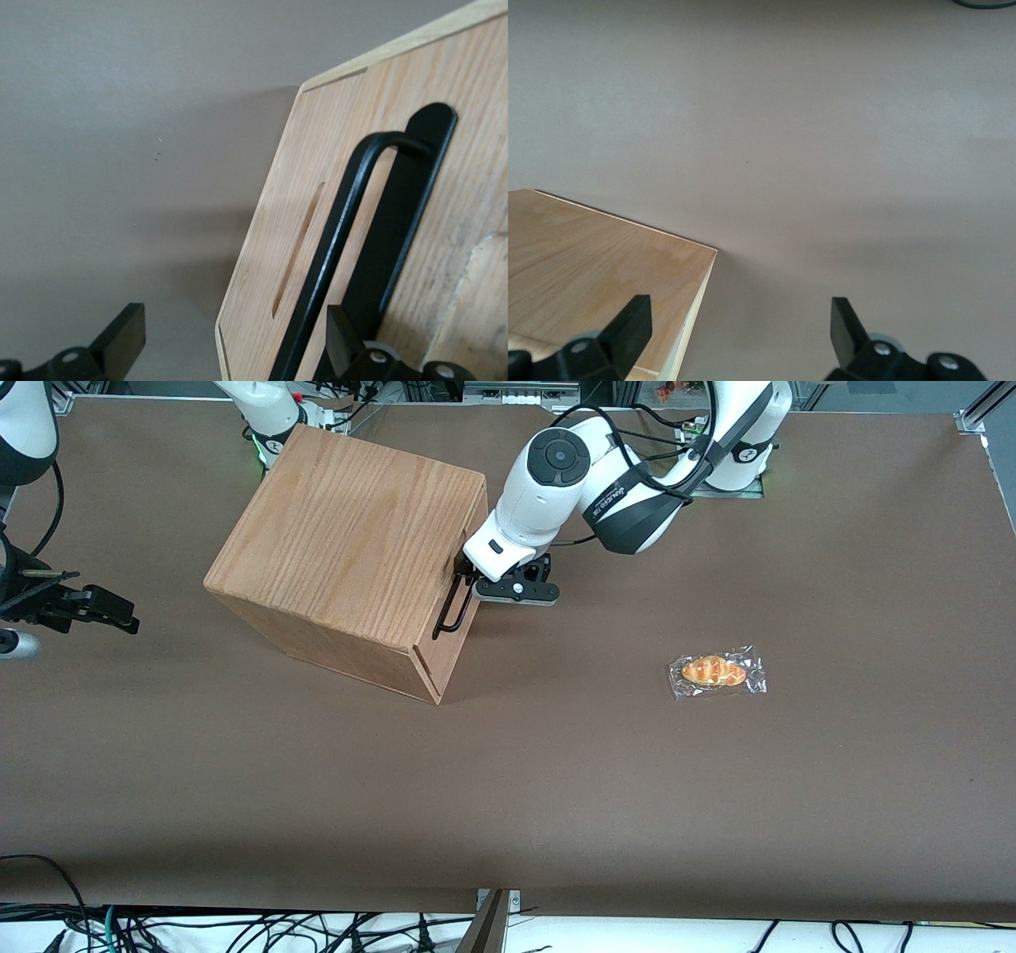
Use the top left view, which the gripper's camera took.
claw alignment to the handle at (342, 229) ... 0.050 m right, then 0.041 m up
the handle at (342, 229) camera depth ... 0.135 m
